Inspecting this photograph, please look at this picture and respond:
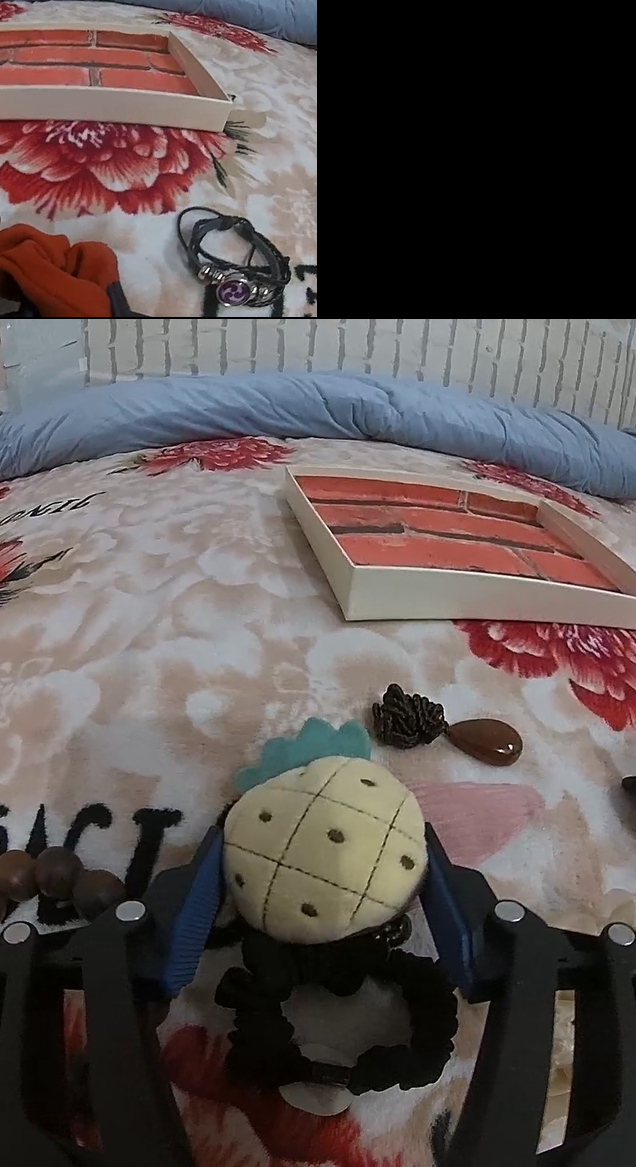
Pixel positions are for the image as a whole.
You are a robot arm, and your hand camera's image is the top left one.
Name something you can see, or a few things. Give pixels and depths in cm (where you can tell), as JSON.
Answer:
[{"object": "brick-pattern floor", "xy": [51, 77], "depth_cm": 32.6}, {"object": "orange scrunchie", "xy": [66, 282], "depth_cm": 9.7}, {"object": "purple charm", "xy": [235, 262]}]

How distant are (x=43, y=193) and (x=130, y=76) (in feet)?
0.701

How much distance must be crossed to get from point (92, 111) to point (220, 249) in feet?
0.511

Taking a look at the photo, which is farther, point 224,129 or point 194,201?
point 224,129

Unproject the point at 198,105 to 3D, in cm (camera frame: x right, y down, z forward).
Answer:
(3.8, -4.8, 27.5)

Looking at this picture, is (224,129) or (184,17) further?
(184,17)

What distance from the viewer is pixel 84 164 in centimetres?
22.6

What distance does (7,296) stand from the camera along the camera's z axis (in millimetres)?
99

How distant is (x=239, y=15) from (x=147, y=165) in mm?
725

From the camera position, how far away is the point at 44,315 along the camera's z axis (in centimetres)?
8.8

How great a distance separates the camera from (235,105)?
14.36 inches

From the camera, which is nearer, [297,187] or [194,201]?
[194,201]

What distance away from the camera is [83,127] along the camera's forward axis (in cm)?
26.1

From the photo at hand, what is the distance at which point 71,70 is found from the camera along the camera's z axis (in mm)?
347

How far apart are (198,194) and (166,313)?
0.329 ft

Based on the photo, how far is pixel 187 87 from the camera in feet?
1.192

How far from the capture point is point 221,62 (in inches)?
18.81

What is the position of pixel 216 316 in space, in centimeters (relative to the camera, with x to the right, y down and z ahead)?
(3.7, 8.3, 15.0)
